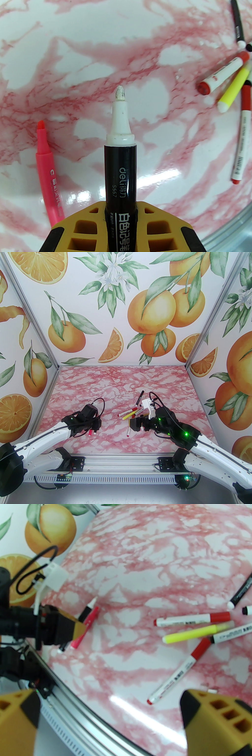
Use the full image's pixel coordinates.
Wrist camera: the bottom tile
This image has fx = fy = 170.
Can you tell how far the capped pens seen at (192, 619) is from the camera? 26.5 cm
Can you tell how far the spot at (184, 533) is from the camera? 34.7 cm
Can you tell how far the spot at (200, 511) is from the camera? 34.1 cm
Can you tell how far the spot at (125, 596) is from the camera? 37.5 cm
